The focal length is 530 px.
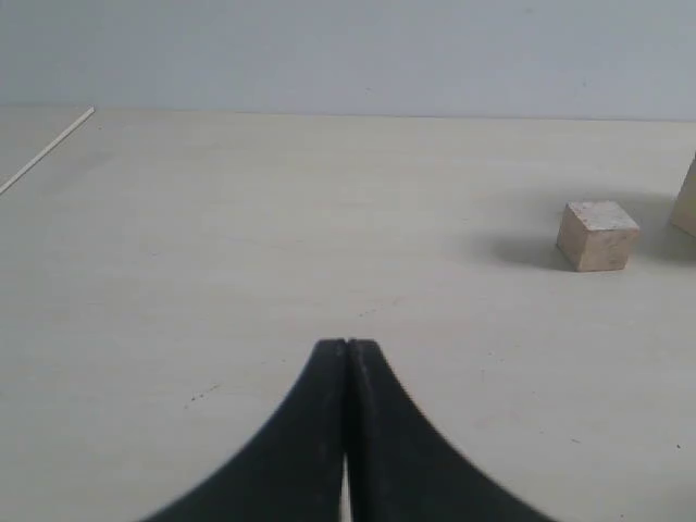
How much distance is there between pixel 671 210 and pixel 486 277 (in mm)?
209

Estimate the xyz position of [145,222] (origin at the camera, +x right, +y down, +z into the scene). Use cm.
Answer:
(-17.9, -1.3, 47.9)

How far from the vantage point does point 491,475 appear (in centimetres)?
28.4

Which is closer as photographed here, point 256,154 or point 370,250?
point 370,250

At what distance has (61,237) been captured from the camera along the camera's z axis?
46.1 centimetres

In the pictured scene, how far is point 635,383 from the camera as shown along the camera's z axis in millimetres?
332

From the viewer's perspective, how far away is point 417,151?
0.590 metres

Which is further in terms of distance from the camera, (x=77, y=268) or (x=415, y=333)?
(x=77, y=268)

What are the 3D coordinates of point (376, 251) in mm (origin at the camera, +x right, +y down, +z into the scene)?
(25, 12, 441)

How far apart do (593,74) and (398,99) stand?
22.4cm

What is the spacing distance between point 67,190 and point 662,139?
2.079ft

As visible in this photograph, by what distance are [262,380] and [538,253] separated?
24.5cm

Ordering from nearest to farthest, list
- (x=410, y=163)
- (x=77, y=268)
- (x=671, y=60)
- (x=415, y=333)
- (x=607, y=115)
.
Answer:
1. (x=415, y=333)
2. (x=77, y=268)
3. (x=410, y=163)
4. (x=671, y=60)
5. (x=607, y=115)

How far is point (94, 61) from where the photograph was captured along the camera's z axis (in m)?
0.651

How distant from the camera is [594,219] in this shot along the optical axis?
0.409 metres

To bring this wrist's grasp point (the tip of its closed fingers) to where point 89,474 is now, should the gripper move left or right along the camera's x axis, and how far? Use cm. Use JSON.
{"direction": "left", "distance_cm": 13.7}

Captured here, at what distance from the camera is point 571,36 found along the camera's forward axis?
1.963ft

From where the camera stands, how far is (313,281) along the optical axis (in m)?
0.412

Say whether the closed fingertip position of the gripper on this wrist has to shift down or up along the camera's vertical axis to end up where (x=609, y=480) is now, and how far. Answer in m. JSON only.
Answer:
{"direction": "down", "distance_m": 0.095}

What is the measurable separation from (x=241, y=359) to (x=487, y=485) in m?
0.298

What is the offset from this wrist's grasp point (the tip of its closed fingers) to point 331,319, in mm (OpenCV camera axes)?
(-12, 26, 259)

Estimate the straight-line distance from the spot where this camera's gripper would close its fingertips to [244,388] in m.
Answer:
0.229

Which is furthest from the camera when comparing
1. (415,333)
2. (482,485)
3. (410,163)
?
(410,163)

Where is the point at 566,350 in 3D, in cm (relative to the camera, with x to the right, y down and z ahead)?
(14.4, 7.5, 35.4)

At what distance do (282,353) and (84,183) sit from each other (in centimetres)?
31.4

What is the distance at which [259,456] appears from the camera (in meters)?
0.072

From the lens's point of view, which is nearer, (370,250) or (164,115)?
(370,250)
